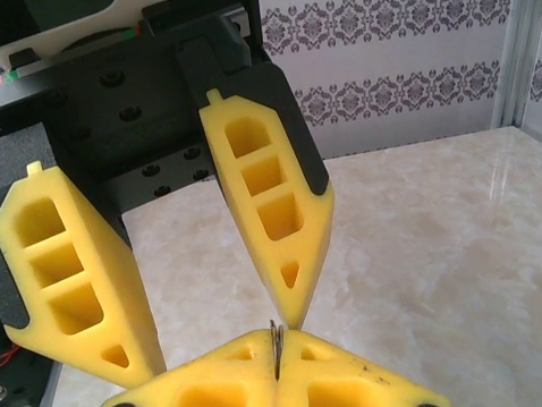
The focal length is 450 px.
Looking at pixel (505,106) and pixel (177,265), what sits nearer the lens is pixel (177,265).
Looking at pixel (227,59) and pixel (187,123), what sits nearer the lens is pixel (227,59).
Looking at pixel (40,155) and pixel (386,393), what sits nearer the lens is pixel (386,393).
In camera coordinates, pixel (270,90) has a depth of 0.123 metres.
